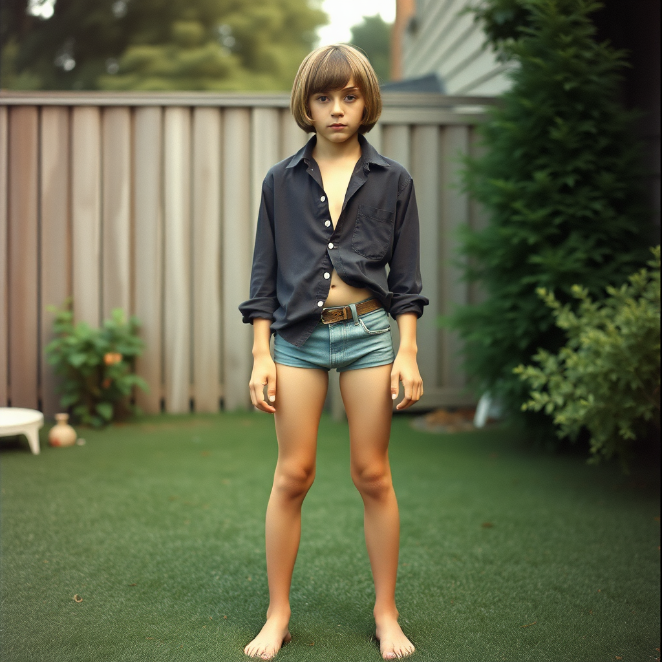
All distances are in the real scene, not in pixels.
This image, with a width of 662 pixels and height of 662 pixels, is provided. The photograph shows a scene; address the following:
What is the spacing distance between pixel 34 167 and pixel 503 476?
3.69 metres

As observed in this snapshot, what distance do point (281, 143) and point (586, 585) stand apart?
3.71 m

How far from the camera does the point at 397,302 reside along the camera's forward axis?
2.00 m

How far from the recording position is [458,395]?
5.27 m

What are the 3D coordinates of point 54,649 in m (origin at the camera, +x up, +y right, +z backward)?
(-0.89, -0.77, -1.98)

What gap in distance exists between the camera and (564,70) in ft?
12.6

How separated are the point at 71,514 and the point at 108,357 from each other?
5.68 ft

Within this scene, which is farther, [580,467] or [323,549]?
[580,467]

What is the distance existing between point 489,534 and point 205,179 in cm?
334

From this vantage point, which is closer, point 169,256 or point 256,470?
point 256,470

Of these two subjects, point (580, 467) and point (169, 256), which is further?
point (169, 256)

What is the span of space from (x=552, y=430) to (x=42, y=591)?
9.62ft

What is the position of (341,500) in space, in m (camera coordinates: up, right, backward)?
(-0.81, 0.05, -3.39)

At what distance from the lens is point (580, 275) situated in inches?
153

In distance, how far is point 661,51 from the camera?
13.3 feet

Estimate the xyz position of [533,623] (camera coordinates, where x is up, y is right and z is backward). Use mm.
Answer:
(-907, 628, -2205)

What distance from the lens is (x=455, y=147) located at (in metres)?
5.20

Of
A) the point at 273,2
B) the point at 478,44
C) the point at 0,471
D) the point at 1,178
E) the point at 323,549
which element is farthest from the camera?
the point at 273,2

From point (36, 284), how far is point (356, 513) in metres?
2.99

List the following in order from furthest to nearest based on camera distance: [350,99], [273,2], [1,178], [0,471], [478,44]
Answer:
1. [273,2]
2. [478,44]
3. [1,178]
4. [0,471]
5. [350,99]

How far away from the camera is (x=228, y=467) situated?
394cm

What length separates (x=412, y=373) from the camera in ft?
6.40

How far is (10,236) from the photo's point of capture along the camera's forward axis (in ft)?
16.0
